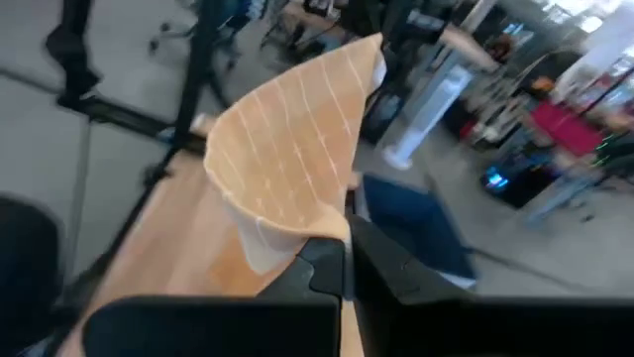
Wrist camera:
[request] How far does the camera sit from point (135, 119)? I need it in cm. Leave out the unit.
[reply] 77.9
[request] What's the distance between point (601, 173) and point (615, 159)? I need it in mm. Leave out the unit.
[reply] 233
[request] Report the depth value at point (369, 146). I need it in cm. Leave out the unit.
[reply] 306.6
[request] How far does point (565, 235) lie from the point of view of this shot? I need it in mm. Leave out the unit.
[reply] 3544
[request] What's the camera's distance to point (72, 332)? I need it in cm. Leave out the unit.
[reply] 45.0
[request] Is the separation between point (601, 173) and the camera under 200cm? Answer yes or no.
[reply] no
